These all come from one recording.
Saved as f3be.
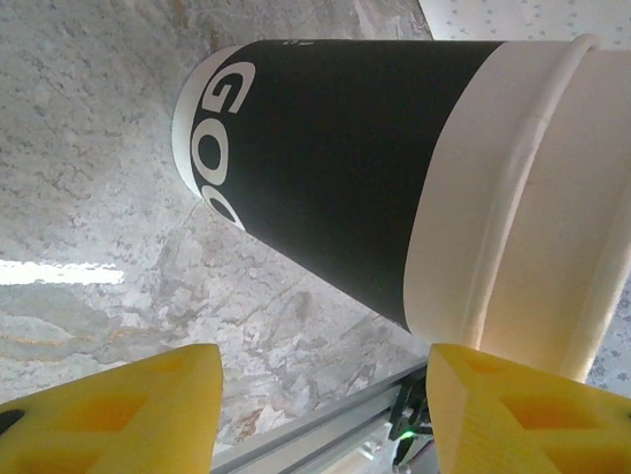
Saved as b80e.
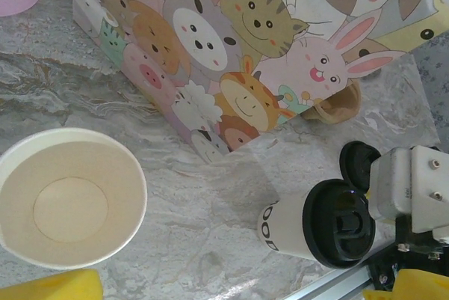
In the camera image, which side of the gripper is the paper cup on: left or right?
left
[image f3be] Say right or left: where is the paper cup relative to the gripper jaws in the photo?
right
